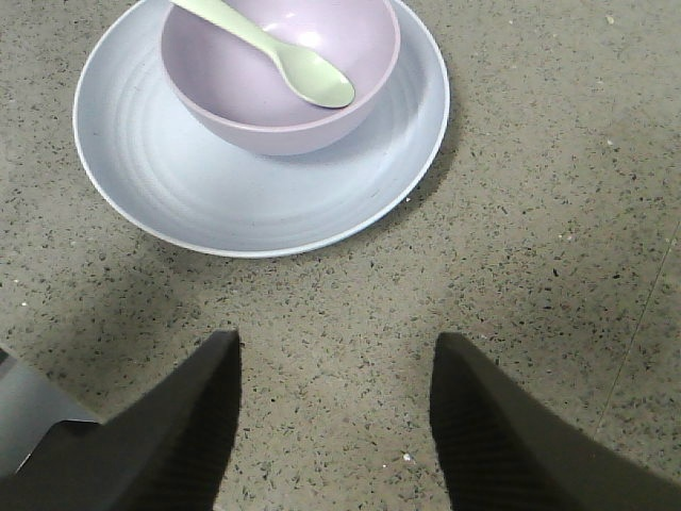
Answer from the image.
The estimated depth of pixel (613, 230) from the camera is 30 cm.
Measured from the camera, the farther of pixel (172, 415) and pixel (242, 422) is pixel (242, 422).
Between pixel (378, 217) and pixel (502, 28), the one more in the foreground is pixel (378, 217).
